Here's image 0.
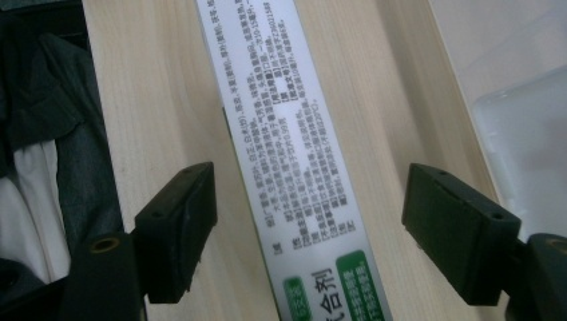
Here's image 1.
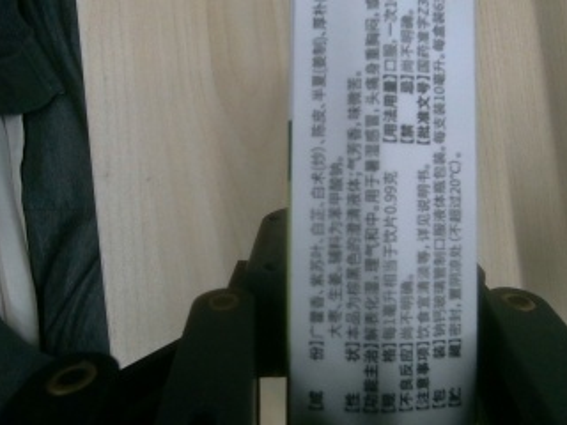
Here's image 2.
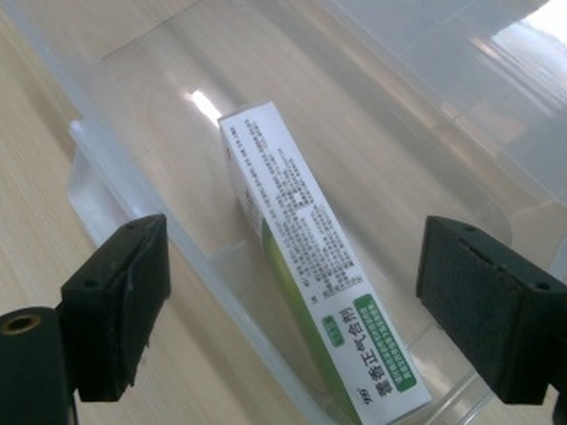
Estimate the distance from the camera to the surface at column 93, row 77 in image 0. 10.8 inches
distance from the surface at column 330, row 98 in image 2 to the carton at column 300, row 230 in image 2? 6.6 inches
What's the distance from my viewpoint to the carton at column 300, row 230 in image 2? 6.2 inches
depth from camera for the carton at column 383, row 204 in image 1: 2.5 inches
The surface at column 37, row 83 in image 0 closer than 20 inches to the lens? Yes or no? Yes
